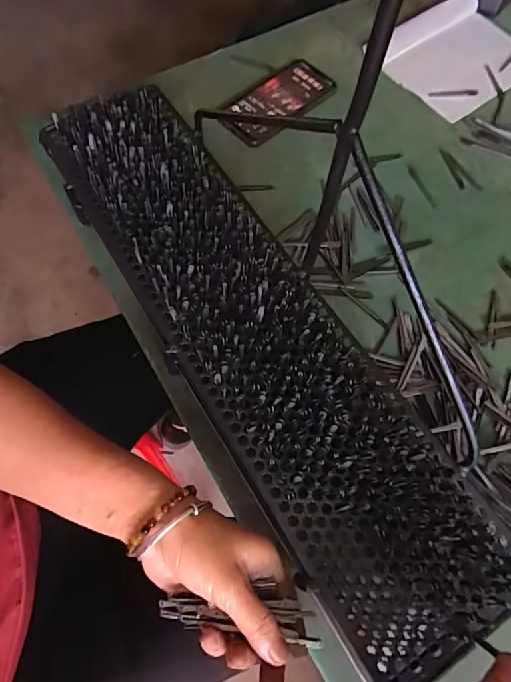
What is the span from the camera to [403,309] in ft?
1.548

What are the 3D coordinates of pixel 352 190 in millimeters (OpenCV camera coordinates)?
(118, -183, 538)

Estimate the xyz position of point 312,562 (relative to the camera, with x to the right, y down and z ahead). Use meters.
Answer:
(0.040, 0.160, 0.303)

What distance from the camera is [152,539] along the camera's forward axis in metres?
0.260

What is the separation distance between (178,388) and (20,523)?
174 millimetres

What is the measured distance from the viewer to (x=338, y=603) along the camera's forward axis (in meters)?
0.304

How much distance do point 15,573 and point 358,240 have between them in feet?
1.525

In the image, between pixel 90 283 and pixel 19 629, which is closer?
pixel 19 629

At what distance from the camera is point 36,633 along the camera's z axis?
1.218 ft

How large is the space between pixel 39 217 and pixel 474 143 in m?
1.115

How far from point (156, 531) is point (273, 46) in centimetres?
65.5

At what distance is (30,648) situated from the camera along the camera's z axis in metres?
0.364

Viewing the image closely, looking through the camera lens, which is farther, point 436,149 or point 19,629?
point 436,149

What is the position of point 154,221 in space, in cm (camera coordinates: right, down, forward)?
(-9.6, -11.1, 40.0)

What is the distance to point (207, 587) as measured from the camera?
10.09 inches

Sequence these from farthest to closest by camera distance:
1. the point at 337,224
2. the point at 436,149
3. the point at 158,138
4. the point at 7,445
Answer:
1. the point at 436,149
2. the point at 337,224
3. the point at 158,138
4. the point at 7,445

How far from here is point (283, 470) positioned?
328 mm

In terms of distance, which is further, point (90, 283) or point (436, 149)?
point (90, 283)

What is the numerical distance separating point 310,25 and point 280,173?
27.8 centimetres

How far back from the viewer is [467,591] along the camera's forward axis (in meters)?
0.297

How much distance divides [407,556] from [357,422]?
10.1 cm

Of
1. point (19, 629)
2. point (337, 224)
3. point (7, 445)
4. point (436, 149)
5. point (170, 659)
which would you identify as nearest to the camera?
point (7, 445)

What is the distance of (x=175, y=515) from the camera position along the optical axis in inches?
10.53
